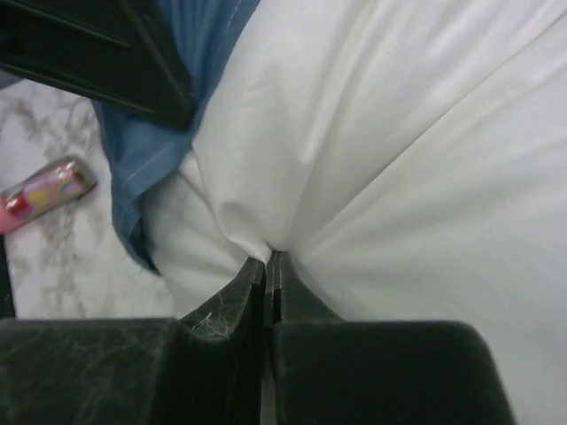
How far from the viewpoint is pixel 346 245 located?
0.463ft

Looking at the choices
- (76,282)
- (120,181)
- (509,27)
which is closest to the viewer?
(509,27)

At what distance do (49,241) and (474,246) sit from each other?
453mm

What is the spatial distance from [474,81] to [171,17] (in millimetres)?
120

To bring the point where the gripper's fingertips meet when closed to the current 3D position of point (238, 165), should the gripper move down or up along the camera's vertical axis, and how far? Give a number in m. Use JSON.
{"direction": "up", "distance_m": 0.038}

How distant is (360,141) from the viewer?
13.3cm

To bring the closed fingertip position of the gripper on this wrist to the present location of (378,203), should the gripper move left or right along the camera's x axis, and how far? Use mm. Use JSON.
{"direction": "right", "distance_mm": 43}

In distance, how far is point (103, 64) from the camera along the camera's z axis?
0.14 metres

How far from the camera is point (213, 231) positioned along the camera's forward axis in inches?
6.03

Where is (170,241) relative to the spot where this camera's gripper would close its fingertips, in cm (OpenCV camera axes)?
(-4.9, -0.5, 2.0)

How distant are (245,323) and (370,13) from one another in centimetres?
11.2

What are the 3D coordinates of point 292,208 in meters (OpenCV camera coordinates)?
(0.003, -0.002, 0.144)

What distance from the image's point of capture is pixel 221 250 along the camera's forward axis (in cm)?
15.4

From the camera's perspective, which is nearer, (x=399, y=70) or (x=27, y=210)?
(x=399, y=70)

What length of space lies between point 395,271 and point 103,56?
0.14m

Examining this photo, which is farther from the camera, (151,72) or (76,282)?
(76,282)

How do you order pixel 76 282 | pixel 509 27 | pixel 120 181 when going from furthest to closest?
pixel 76 282 → pixel 120 181 → pixel 509 27

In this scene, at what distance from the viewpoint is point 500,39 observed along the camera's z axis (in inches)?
4.82

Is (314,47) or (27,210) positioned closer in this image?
(314,47)

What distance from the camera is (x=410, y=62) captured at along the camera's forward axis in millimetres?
124

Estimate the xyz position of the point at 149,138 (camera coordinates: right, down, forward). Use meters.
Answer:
(-0.059, -0.033, 0.150)

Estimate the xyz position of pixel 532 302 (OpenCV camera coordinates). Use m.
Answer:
(0.083, 0.030, 0.116)

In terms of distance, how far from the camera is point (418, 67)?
0.408ft

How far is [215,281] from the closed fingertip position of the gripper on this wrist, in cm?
2.9

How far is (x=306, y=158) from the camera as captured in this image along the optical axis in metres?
0.14

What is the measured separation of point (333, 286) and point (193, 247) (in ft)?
0.22

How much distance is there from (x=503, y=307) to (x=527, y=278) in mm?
13
